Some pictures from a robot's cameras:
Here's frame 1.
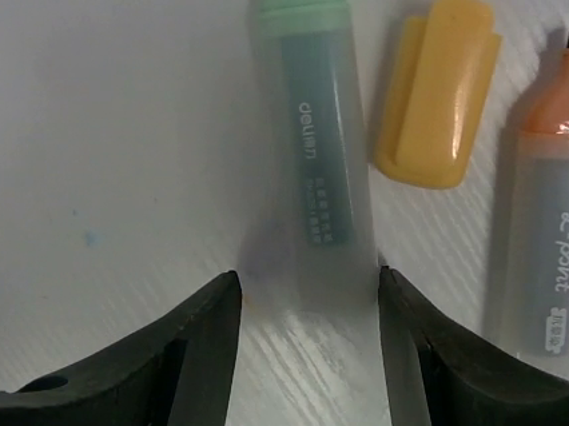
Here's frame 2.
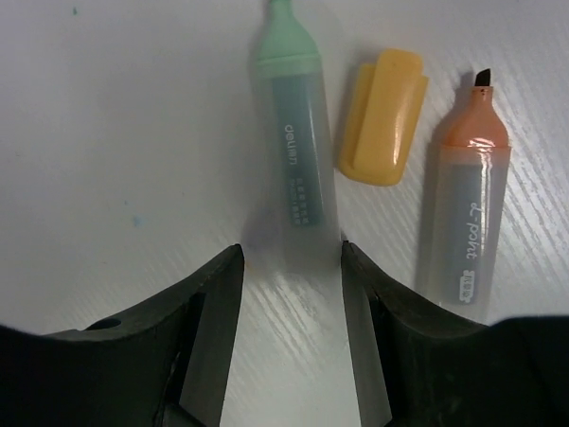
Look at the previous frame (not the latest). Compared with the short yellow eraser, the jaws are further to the left in the image.
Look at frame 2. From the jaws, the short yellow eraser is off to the right as seen in the photo.
